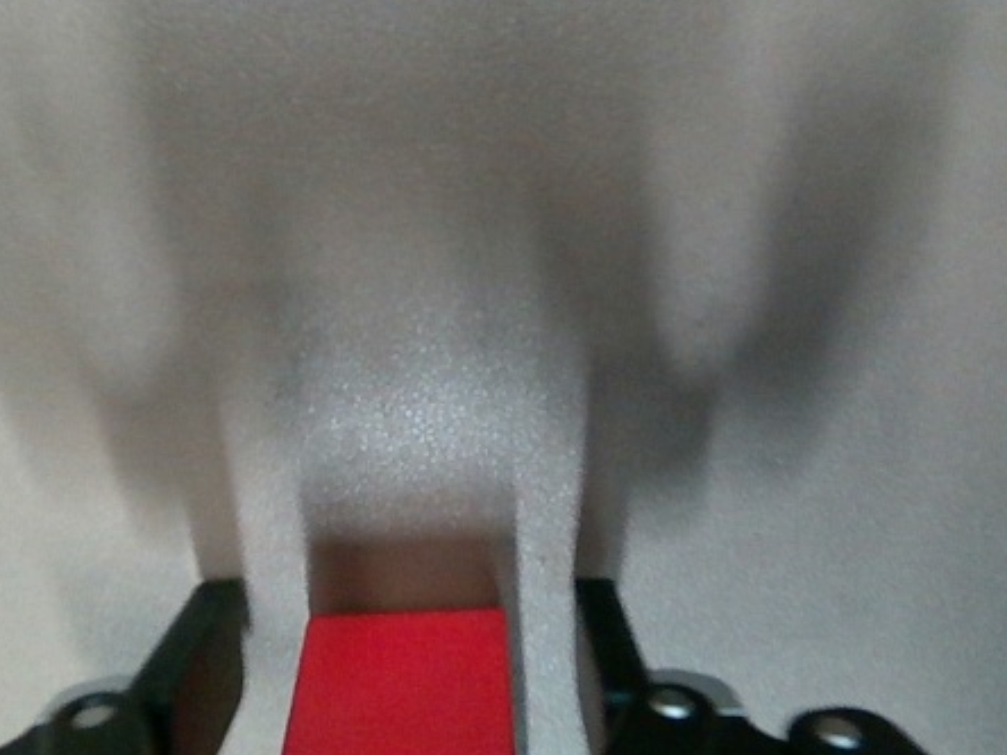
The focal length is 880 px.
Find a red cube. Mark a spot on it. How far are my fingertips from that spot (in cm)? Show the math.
Where the fingertips would meet: at (405, 617), depth ≈ 16.4 cm
Red cube: at (395, 703), depth ≈ 13.5 cm
Forward = object depth - fingertip depth = 13.5 - 16.4 = -2.9 cm
Right of the fingertips ≈ 0.0 cm
Down from the fingertips ≈ 0.3 cm
Total distance = sqrt(forward^2 + right^2 + down^2) = sqrt((-2.9)^2 + 0.0^2 + 0.3^2) = 2.9 cm
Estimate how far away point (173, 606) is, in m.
0.154
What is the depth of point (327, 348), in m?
0.133
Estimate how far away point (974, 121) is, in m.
0.120
